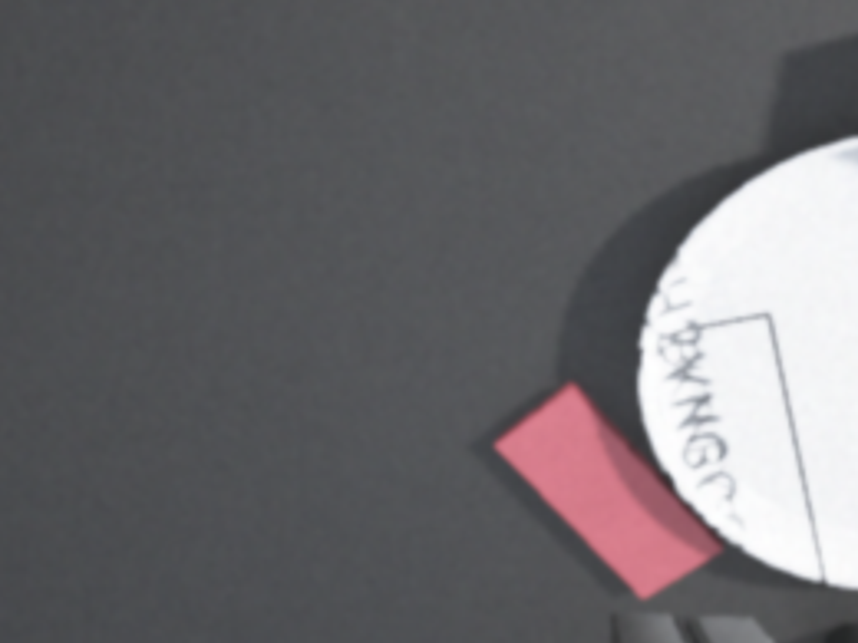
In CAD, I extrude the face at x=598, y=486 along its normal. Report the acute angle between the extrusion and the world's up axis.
0 deg

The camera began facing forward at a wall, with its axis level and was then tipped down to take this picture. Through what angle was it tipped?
63 deg

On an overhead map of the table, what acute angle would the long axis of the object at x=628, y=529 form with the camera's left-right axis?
45 deg

